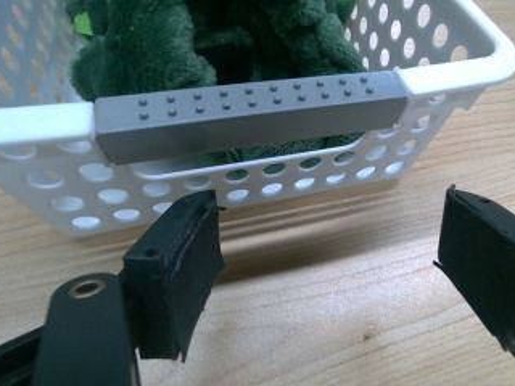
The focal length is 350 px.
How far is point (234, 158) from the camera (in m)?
0.146
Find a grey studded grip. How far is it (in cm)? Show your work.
Pixel: (198, 121)
Edges: (95, 133), (407, 98)
Apparent size = sqrt((407 - 95)**2 + (133 - 98)**2) = 314 px
Real size ~ 8.0 cm
Distance = focal length * real size / apparent size = 350 * 8.0 / 314 = 8.9 cm
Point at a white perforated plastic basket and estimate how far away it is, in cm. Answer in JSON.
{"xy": [24, 142], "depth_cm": 7.8}
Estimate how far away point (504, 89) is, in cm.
22.3
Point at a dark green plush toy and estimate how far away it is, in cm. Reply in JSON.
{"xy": [168, 44], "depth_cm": 10.3}
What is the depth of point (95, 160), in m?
0.096
